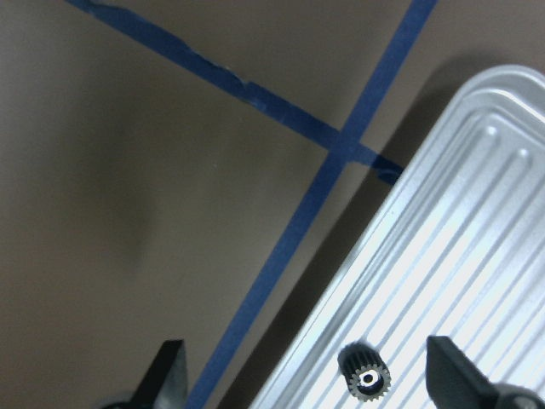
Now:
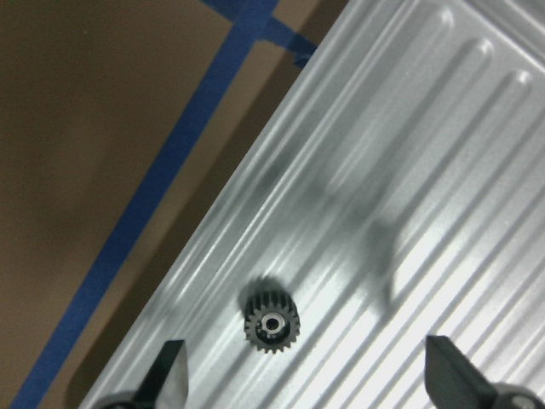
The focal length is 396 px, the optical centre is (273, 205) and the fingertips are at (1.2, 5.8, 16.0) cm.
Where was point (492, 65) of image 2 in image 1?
[532, 168]
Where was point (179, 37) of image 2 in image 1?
[287, 164]
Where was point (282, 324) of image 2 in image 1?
[375, 377]
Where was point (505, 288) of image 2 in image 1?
out of view
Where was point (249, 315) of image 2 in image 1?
[351, 374]
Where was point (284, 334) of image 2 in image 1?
[379, 386]
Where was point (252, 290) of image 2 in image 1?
[348, 351]
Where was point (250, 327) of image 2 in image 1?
[353, 383]
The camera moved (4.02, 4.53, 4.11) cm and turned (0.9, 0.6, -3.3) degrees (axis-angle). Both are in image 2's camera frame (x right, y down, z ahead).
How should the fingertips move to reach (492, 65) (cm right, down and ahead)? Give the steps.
Same point in image 1: (532, 168)
Lens distortion: small
Corrected for the turn = (532, 168) rotated by (-0.9, -0.6, 3.3) degrees = (527, 189)
Parallax in y = 189 - 65 = 124 px
Pixels from centre = 189 - 205 = -16 px
Depth = (focal length * move down - pixels from centre * move ahead) / parallax = (396 * 4.53 - (-16) * 4.11) / 124 = (1793.88 - (-65.76)) / 124 = 1859.64 / 124 = 15.0 cm
Right of the camera = (x - centre x) * depth / focal length = (492 - 273) * 15.0 / 396 = 8.3 cm
Down from the camera = (y - centre y) * depth / focal length = (65 - 205) * 15.0 / 396 = -5.3 cm
Offset = (right, down, depth) - fingertips = (8.3, -5.3, 15.0) - (1.2, 5.8, 16.0) = (7.1, -11.1, -1.0) cm
Between the fingers? no
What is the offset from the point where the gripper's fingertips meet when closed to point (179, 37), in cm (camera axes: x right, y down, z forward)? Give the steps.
Same point in image 1: (287, 164)
Lens distortion: small
Corrected for the turn = (287, 164) rotated by (-0.9, -0.6, 3.3) degrees = (285, 171)
Parallax in y = 171 - 37 = 134 px
Pixels from centre = 171 - 205 = -34 px
Depth = (focal length * move down - pixels from centre * move ahead) / parallax = (396 * 4.53 - (-34) * 4.11) / 134 = (1793.88 - (-139.74)) / 134 = 1933.62 / 134 = 14.4 cm
Right of the camera = (x - centre x) * depth / focal length = (179 - 273) * 14.4 / 396 = -3.4 cm
Down from the camera = (y - centre y) * depth / focal length = (37 - 205) * 14.4 / 396 = -6.1 cm
Offset = (right, down, depth) - fingertips = (-3.4, -6.1, 14.4) - (1.2, 5.8, 16.0) = (-4.6, -11.9, -1.6) cm
Between the fingers? no
